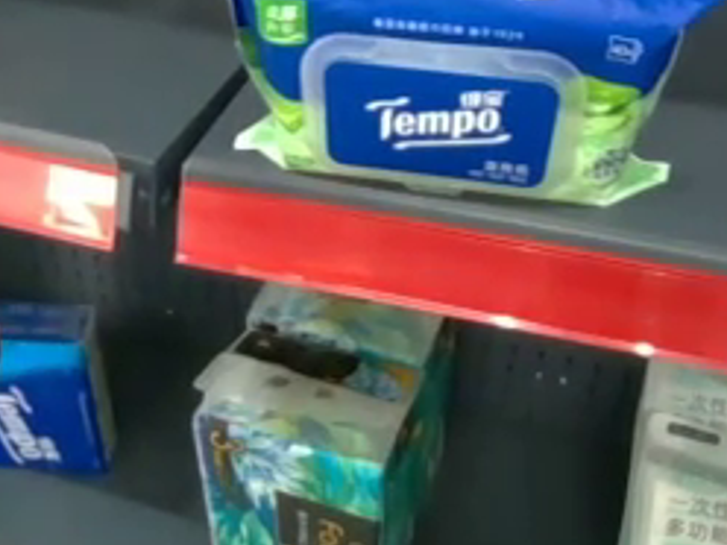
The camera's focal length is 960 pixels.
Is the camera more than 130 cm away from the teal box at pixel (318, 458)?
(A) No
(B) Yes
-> (A)
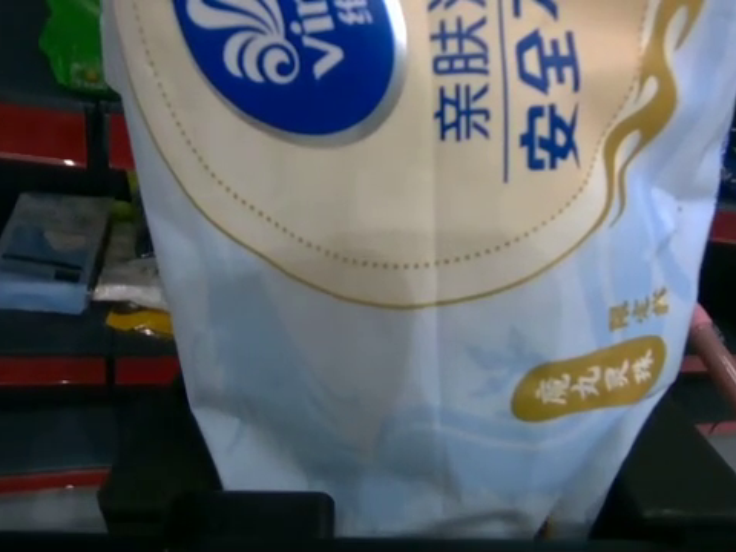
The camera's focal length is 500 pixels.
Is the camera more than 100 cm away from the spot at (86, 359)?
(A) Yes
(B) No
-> (B)
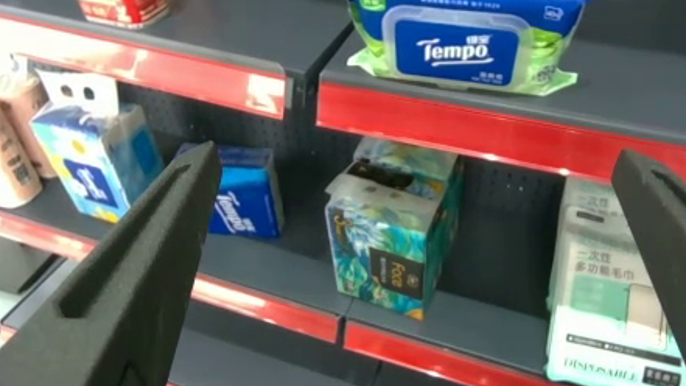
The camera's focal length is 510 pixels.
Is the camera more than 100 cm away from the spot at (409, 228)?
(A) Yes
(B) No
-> (B)
